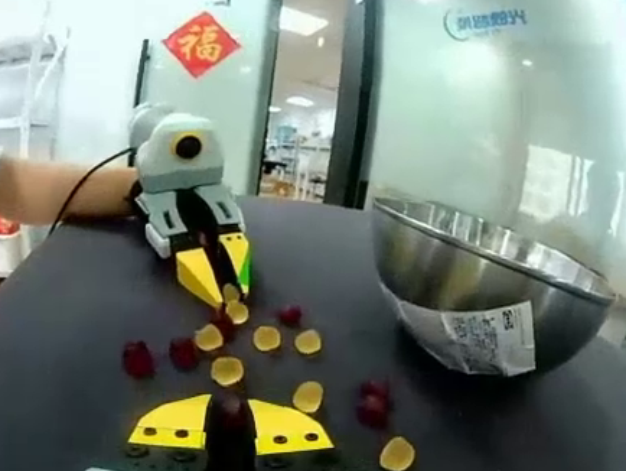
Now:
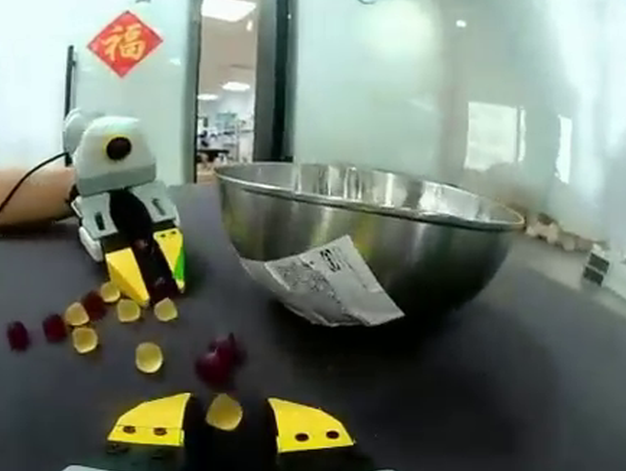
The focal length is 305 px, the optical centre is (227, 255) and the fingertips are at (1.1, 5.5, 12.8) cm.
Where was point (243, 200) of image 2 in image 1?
[408, 239]
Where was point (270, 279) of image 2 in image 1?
[434, 325]
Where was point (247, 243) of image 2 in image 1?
[404, 284]
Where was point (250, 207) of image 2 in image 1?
[415, 248]
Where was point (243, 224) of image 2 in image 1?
[404, 264]
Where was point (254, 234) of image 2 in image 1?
[415, 276]
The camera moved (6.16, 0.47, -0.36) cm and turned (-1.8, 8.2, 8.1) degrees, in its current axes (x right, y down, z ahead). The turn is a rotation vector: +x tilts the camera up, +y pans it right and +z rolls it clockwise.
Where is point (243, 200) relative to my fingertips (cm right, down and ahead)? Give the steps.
Same point in image 1: (408, 239)
Lens distortion: too large to triangulate
Depth by eye ≈ 13.7 cm
Right of the camera = (x − centre x) × depth ÷ focal length = (243 − 227) × 13.7 ÷ 305 = 0.7 cm
Down from the camera = (y − centre y) × depth ÷ focal length = (200 − 255) × 13.7 ÷ 305 = -2.5 cm
From the fingertips = (right, down, depth) − fingertips = (0.7, -2.5, 13.7) − (1.1, 5.5, 12.8) = (-0.4, -8.0, 0.9) cm
If I closed now, would that point be between the fingertips? no
